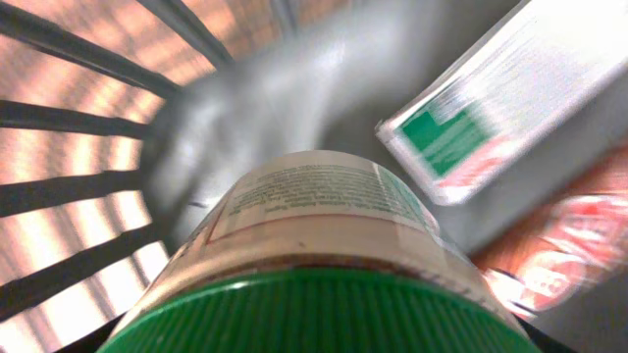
- the point at <448, 213> or the point at <84, 325> nearer camera: The point at <84, 325>.
- depth of the point at <570, 181>: 0.169m.
- distance between the point at <570, 181> and the point at <513, 26>: 0.088m.
- depth to the point at <483, 263>: 0.165m.
